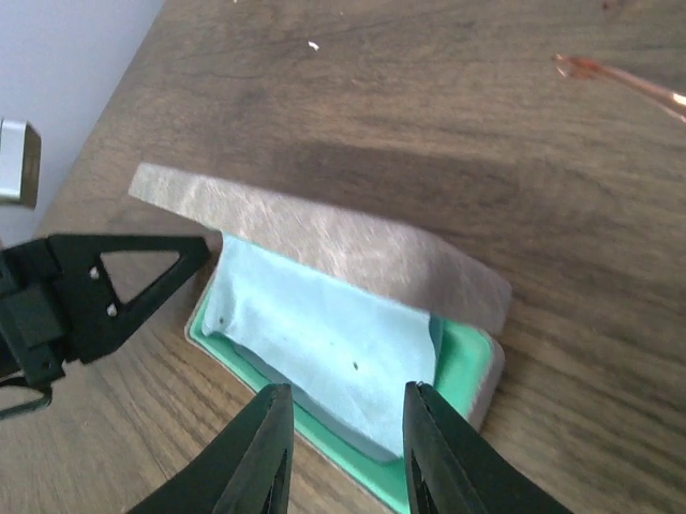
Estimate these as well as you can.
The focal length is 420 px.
Question: tcp to the pale blue cloth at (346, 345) along the approach axis, how far
(Unit: inches) Number only.
Answer: 2.8

Question: Gripper pointing at the pale blue cloth with under 0.57 in of offset from its axis?
Answer: Nope

